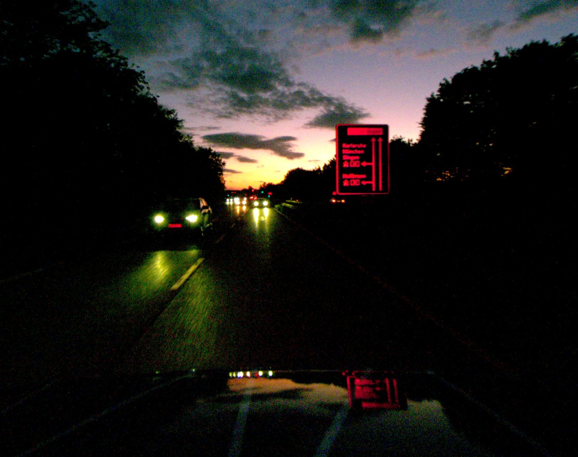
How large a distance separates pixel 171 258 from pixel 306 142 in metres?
9.12

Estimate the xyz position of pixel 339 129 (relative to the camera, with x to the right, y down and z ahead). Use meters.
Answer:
(2.28, -4.60, 15.73)

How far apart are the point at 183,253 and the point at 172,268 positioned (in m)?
2.11

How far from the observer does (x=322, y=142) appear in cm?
1588

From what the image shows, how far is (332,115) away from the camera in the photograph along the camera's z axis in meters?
15.6

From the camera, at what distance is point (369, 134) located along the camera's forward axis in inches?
628

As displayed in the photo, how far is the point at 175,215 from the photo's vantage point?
13.2 m

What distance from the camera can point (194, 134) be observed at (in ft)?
163

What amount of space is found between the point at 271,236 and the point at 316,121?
5.82 meters

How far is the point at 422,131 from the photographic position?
3526cm

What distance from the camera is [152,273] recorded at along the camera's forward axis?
25.1 feet

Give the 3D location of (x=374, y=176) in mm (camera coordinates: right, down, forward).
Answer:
(3922, -2429, 16195)

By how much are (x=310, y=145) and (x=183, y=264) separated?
9.59 meters

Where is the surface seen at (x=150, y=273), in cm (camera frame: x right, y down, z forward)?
(-320, 104, 764)

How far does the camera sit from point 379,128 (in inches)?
630

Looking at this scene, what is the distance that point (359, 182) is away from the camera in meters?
16.1

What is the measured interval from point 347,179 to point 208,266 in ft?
31.5
